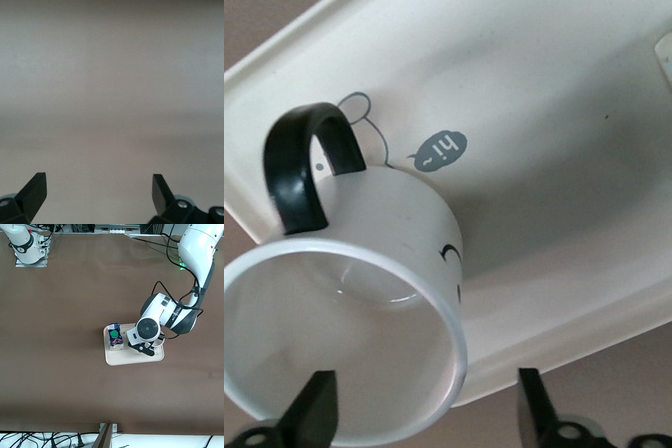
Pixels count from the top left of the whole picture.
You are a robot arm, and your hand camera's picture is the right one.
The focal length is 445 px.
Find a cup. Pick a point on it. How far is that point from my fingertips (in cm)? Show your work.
Where the fingertips would meet: at (428, 389), depth ≈ 16.4 cm
Cup: at (373, 286), depth ≈ 24.2 cm
Forward = object depth - fingertip depth = 24.2 - 16.4 = 7.8 cm
Right of the fingertips ≈ -3.5 cm
Down from the fingertips ≈ -2.7 cm
Distance = √(forward² + right² + down²) = √(7.8² + (-3.5)² + (-2.7)²) = 9.0 cm
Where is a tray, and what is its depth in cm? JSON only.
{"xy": [567, 46], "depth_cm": 19.0}
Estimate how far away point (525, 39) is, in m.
0.190
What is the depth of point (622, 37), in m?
0.188
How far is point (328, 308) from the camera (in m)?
0.227
